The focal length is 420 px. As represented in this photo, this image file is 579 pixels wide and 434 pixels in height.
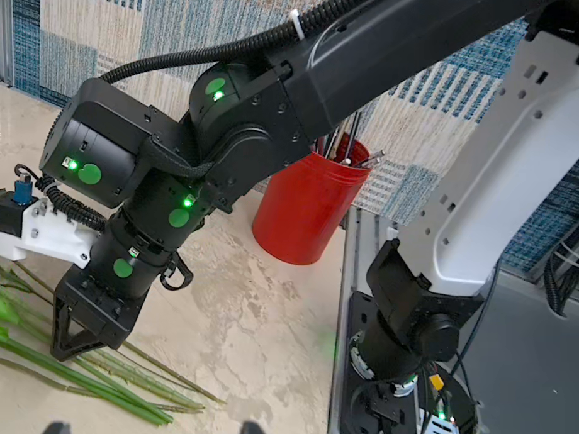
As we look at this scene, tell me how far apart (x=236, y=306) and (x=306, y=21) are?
34.6 cm

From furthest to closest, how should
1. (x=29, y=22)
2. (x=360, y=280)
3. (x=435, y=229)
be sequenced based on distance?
1. (x=29, y=22)
2. (x=360, y=280)
3. (x=435, y=229)

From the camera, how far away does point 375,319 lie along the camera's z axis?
0.497m

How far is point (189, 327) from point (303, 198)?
0.692 feet

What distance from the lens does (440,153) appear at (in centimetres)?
73.5

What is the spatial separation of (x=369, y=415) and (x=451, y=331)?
117mm

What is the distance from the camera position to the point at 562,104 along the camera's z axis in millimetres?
334

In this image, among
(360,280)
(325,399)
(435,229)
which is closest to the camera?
(435,229)

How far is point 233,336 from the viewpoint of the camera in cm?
48.6

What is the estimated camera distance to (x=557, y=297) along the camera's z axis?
29.89 inches

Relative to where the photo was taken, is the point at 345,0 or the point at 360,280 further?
the point at 360,280

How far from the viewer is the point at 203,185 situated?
272 mm

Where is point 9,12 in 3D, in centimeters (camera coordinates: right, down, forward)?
(-53.4, -37.7, 69.6)

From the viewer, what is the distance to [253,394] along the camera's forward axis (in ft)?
1.452

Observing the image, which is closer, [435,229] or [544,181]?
[544,181]

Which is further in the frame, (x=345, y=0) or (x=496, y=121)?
(x=496, y=121)

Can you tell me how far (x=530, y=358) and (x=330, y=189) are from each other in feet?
1.079

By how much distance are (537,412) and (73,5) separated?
2.823 feet

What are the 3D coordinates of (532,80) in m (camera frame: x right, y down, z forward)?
(0.154, -0.087, 0.346)

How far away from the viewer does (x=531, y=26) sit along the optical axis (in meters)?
0.353

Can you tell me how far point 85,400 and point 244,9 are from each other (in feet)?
1.818

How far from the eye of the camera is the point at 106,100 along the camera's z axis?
0.791ft

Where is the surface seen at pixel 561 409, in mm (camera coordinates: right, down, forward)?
(289, 204, 604)
